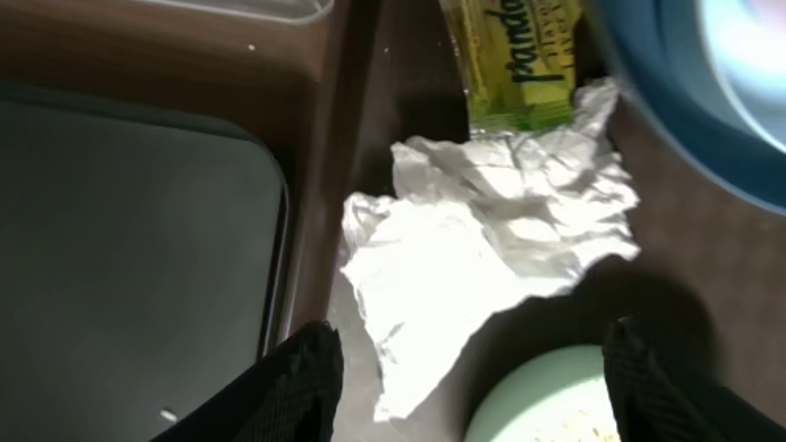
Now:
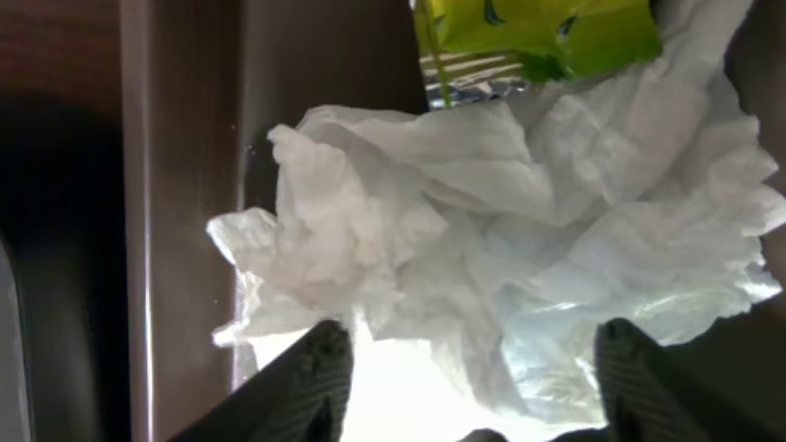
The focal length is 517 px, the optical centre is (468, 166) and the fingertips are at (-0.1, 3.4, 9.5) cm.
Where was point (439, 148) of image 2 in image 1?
[472, 159]
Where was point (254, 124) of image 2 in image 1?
[374, 139]
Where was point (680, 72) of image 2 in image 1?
[583, 131]
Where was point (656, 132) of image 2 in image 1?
[573, 159]
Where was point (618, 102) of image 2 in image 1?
[554, 144]
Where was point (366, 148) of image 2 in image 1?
[437, 157]
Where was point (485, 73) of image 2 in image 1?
[496, 126]
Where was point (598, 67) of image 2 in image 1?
[544, 126]
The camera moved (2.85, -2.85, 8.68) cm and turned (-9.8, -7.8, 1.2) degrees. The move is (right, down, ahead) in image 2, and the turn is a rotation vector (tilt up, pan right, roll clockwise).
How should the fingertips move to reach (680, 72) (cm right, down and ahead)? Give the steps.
Same point in image 1: (583, 131)
Lens distortion: small
Without the rotation = (583, 131) rotated by (9.8, 7.8, -1.2) degrees = (662, 33)
Shift in y = 33 - 72 = -39 px
Pixels from centre = 33 - 166 = -133 px
Depth = (focal length · move down - pixels from centre · move ahead) / shift = (517 · (-2.85) - (-133) · 8.68) / (-39) = (-1473.45 - (-1154.44)) / (-39) = -319.01 / (-39) = 8.2 cm
Right of the camera = (x - centre x) · depth / focal length = (680 - 468) · 8.2 / 517 = 3.4 cm
Down from the camera = (y - centre y) · depth / focal length = (72 - 166) · 8.2 / 517 = -1.5 cm
From the fingertips = (right, down, depth) - fingertips = (3.4, -1.5, 8.2) - (-0.1, 3.4, 9.5) = (3.5, -4.9, -1.3) cm
Between the fingers? no
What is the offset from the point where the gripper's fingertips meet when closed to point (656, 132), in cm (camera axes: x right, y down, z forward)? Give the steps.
Same point in image 1: (573, 159)
Lens distortion: small
Without the rotation = (573, 159) rotated by (9.8, 7.8, -1.2) degrees = (651, 64)
Shift in y = 64 - 132 = -68 px
Pixels from centre = 64 - 166 = -102 px
Depth = (focal length · move down - pixels from centre · move ahead) / shift = (517 · (-2.85) - (-102) · 8.68) / (-68) = (-1473.45 - (-885.36)) / (-68) = -588.09 / (-68) = 8.6 cm
Right of the camera = (x - centre x) · depth / focal length = (656 - 468) · 8.6 / 517 = 3.1 cm
Down from the camera = (y - centre y) · depth / focal length = (132 - 166) · 8.6 / 517 = -0.6 cm
From the fingertips = (right, down, depth) - fingertips = (3.1, -0.6, 8.6) - (-0.1, 3.4, 9.5) = (3.2, -4.0, -0.9) cm
Between the fingers? no
